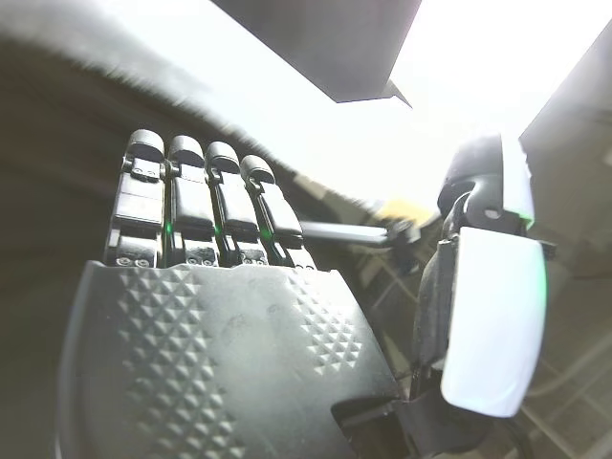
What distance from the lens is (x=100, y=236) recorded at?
49.1cm

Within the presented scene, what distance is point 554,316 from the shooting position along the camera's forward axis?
1.973 m

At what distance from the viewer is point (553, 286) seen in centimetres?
200.2
